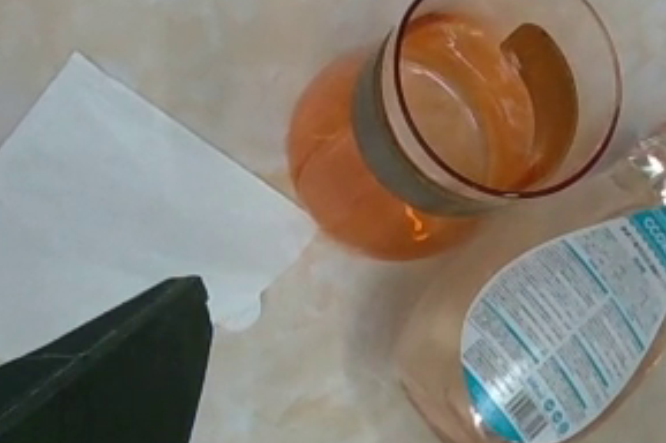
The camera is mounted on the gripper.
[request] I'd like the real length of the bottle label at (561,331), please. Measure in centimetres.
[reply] Approx. 10.3 centimetres
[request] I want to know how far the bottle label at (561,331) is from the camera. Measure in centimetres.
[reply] Approx. 33.9 centimetres
